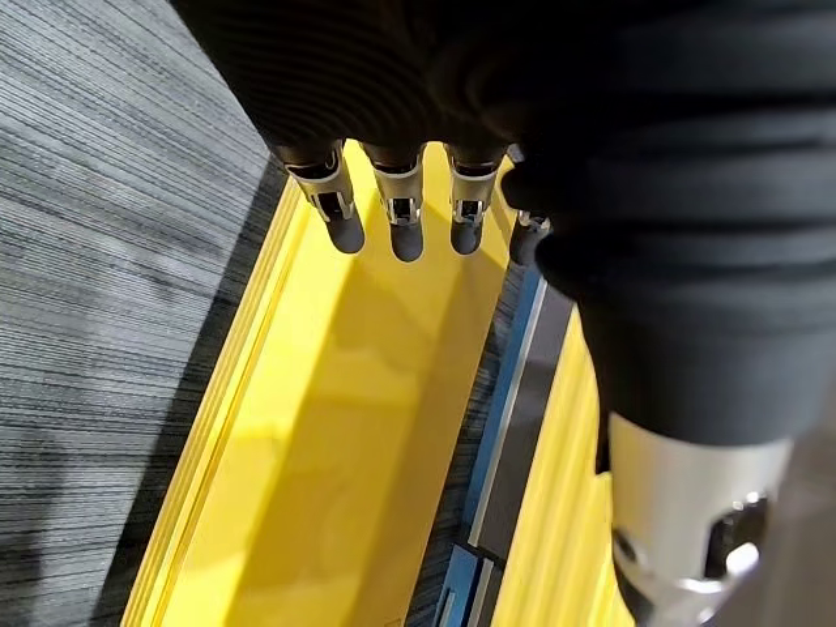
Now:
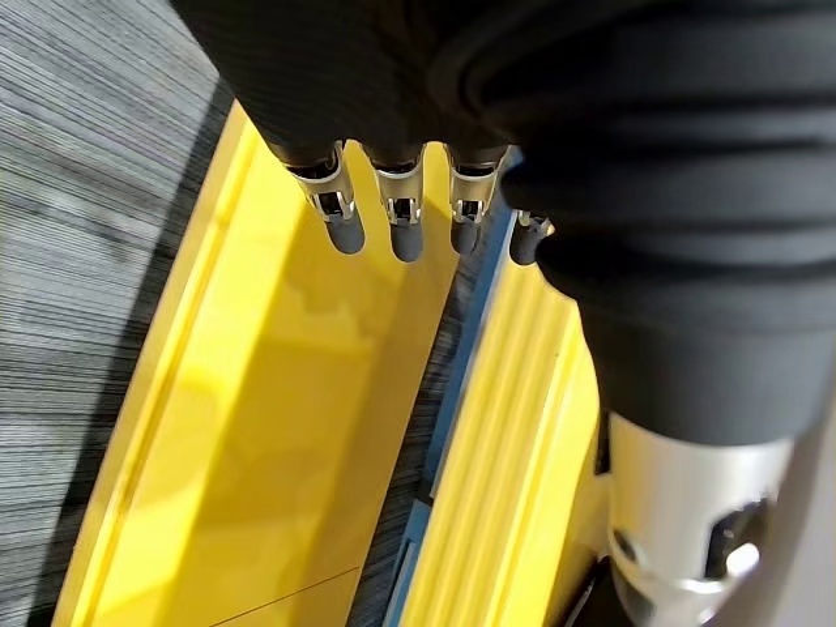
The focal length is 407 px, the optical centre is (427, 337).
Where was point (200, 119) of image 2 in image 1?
[260, 176]
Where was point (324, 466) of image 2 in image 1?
[369, 511]
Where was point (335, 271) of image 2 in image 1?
[382, 314]
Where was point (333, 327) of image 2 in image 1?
[380, 369]
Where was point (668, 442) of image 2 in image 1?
on the gripper
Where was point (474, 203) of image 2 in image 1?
on the gripper
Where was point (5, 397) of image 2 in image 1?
[72, 439]
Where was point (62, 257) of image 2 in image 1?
[132, 306]
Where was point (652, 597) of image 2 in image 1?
on the gripper
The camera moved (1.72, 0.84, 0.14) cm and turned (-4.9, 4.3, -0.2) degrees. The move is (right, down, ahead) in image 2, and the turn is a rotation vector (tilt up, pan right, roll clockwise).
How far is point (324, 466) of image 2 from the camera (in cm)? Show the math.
Match in image 1: (369, 511)
Lens distortion: small
Corrected for the turn = (369, 511) rotated by (4.9, -4.3, 0.2) degrees = (339, 473)
Shift in x = 339 - 324 = 15 px
Pixels from centre = 339 - 427 = -88 px
Depth = (focal length * move right - pixels from centre * move ahead) / shift = (407 * 1.72 - (-88) * 0.14) / 15 = (700.04 - (-12.32)) / 15 = 712.36 / 15 = 47.5 cm
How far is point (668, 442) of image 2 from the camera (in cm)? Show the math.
Match in image 1: it moves with the camera, so can't triangulate
Depth: about 6.1 cm
